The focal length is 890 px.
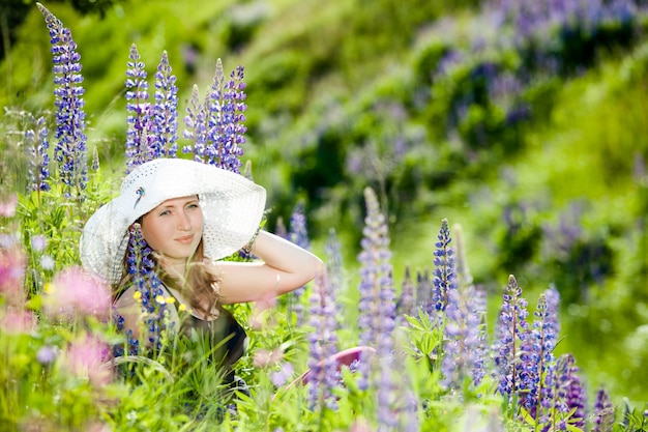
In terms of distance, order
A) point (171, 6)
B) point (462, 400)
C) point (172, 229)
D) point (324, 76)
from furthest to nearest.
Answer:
point (171, 6)
point (324, 76)
point (172, 229)
point (462, 400)

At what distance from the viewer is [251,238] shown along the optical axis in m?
4.31

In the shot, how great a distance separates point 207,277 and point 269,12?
35.7ft

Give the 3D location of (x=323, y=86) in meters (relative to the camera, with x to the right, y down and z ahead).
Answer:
(-0.01, -1.71, 11.84)

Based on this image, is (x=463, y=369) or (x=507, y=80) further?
(x=507, y=80)

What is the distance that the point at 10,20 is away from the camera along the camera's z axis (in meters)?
7.66

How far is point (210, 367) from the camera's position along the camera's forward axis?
3.68 metres

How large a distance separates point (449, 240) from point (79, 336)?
1.53 m

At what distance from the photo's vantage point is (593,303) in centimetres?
751

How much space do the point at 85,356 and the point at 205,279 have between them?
118 centimetres

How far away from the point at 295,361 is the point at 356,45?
28.1 feet

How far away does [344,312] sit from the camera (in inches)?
250

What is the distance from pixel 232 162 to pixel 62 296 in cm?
165

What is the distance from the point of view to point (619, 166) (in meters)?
8.46

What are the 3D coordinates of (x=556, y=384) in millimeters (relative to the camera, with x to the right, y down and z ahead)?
(1127, 818, 4336)

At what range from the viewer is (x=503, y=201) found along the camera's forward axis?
866cm

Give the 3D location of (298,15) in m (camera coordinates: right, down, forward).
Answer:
(-0.39, -3.11, 13.86)

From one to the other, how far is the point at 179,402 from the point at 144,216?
3.33 feet

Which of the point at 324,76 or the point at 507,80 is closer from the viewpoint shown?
the point at 507,80

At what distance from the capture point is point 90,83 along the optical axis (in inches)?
493

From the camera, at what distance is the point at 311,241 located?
8.77 m

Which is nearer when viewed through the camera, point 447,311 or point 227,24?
point 447,311

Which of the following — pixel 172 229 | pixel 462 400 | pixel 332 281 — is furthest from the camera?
pixel 332 281
